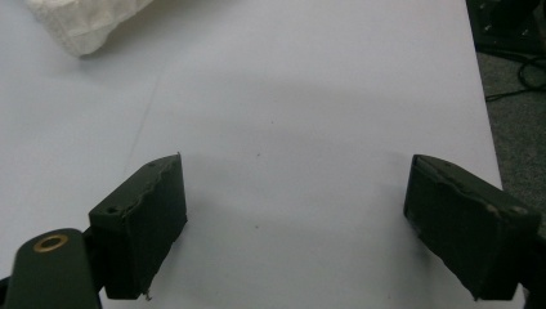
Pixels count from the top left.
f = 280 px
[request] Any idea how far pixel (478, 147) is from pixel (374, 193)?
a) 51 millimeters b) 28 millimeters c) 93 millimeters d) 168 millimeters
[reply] a)
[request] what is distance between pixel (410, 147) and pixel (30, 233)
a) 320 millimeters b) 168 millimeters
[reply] b)
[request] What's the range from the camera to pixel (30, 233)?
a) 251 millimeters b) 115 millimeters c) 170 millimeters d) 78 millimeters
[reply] b)
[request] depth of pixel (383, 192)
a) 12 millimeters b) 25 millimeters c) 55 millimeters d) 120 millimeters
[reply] d)
